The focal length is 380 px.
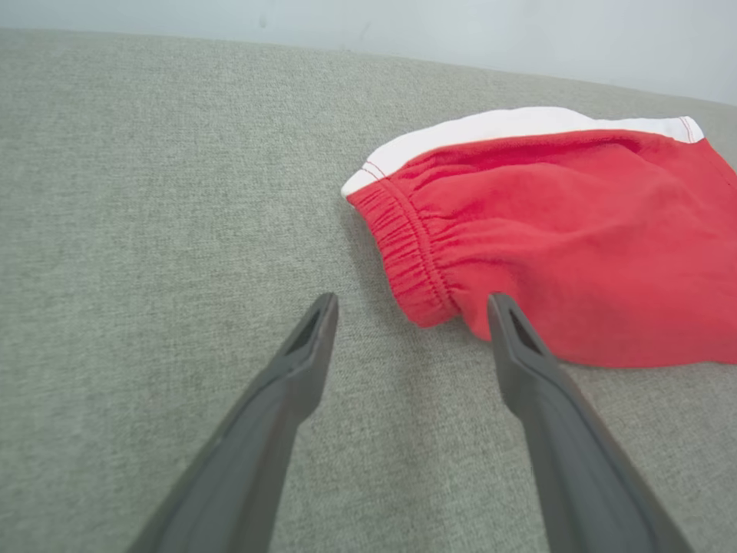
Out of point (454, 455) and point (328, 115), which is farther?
point (328, 115)

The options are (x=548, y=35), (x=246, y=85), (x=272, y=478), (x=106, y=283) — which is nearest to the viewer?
(x=272, y=478)

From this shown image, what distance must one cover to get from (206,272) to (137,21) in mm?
345

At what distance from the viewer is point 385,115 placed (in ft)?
0.685

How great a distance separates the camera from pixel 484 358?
13.9 centimetres

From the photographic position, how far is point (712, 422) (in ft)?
0.479

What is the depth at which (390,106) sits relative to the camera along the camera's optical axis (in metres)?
0.215

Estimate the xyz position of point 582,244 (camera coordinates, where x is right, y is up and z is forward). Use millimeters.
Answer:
(77, 11, 129)

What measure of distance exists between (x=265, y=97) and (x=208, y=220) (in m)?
0.088

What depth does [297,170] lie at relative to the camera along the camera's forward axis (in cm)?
17.2

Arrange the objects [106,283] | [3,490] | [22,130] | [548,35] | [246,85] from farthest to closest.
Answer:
1. [548,35]
2. [246,85]
3. [22,130]
4. [106,283]
5. [3,490]

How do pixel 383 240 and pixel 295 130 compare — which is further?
pixel 295 130

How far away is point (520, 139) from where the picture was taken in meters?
0.162

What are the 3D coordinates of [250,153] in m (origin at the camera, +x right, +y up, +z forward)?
(-0.052, 0.055, 0.174)

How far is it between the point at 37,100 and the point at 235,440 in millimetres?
194

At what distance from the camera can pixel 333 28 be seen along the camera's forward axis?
0.392m

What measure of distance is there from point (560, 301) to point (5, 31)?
0.305m

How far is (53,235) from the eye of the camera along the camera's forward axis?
139 millimetres

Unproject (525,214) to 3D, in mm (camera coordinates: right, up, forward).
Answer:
(60, 24, 140)

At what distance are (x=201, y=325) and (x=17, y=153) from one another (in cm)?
10.7

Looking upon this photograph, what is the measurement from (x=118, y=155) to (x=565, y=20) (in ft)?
1.668

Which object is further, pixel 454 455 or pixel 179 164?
pixel 179 164

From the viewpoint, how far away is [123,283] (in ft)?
0.438
